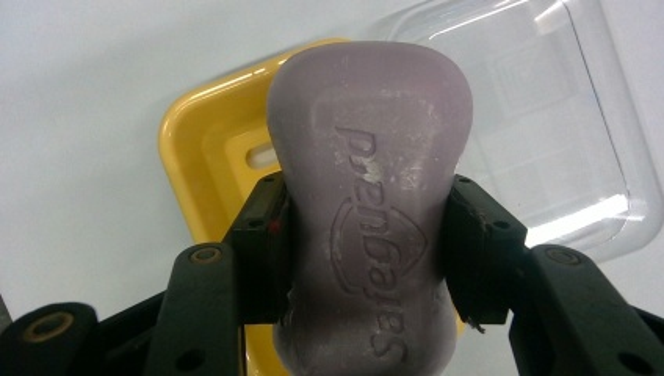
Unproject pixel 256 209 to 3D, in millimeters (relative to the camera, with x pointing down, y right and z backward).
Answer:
(5, -17, -77)

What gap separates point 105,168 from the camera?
0.166 m

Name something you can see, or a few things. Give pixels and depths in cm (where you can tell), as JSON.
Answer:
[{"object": "yellow soap dish", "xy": [204, 148], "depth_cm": 14.5}, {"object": "clear lid", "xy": [548, 133]}]

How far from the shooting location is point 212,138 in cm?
14.7

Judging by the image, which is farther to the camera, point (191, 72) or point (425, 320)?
point (191, 72)

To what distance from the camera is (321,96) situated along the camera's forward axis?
0.068 meters

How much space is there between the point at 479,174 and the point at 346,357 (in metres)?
0.120

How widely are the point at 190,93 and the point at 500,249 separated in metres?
0.114

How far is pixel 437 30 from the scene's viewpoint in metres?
0.157

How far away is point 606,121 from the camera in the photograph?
159 millimetres

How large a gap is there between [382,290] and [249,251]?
29mm

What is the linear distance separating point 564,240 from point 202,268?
0.554ft

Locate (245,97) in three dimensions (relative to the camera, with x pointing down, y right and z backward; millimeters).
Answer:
(-36, -34, -134)

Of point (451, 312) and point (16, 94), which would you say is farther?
point (16, 94)

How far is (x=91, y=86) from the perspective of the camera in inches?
6.42

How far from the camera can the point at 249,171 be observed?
15.3cm

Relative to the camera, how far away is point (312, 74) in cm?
7.0
